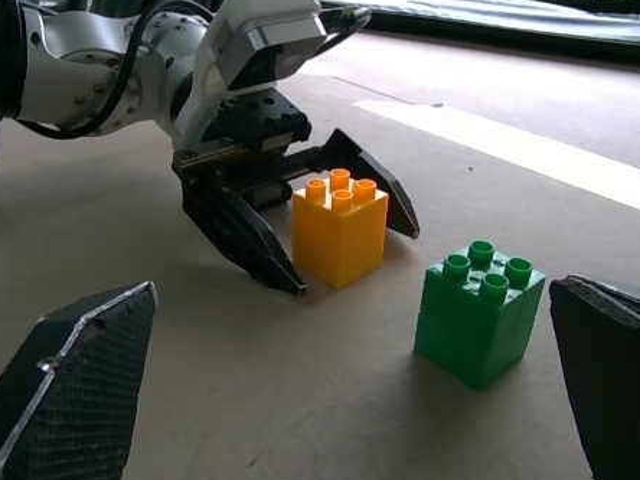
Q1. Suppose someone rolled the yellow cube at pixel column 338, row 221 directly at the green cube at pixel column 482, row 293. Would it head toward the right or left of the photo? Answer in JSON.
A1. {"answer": "right"}

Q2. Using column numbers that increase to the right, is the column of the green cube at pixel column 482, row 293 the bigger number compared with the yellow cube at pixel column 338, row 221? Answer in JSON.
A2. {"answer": "yes"}

